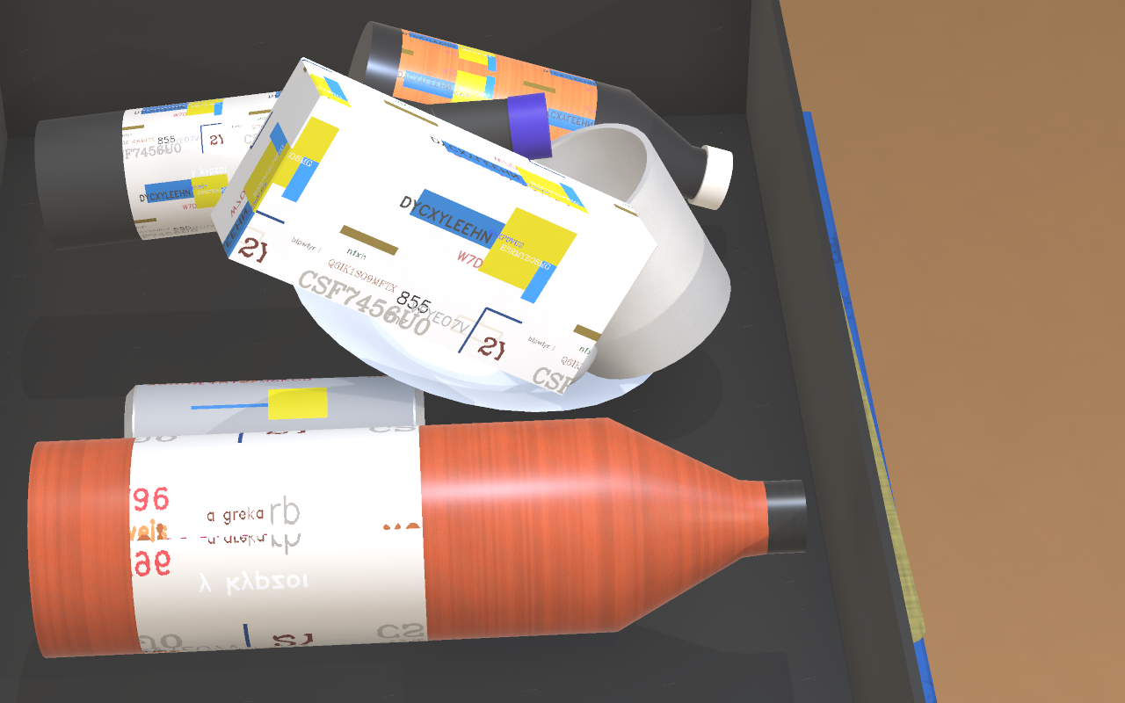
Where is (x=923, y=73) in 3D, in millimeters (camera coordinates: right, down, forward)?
(352, -271, 2969)

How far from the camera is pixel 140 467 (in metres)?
1.21

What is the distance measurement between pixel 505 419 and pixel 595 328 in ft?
0.44

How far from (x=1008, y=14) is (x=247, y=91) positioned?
1.59 m

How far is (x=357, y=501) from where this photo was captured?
1.20 meters

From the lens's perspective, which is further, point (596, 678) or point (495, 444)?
point (596, 678)

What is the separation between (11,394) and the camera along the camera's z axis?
1446mm

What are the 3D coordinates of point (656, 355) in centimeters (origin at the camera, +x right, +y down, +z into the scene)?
(4.3, 0.2, 138.7)

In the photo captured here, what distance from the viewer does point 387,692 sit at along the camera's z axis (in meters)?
1.30

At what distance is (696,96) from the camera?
63.61 inches

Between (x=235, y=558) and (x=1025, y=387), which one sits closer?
(x=235, y=558)

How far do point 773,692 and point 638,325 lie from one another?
184 millimetres

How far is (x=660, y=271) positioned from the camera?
1366 millimetres

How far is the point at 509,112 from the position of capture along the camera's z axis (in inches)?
54.33

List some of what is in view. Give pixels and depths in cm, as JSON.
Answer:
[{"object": "box", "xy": [431, 228], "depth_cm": 126.6}]

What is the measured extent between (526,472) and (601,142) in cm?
24.3

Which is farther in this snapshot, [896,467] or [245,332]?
[896,467]

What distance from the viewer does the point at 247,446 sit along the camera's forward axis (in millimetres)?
1222
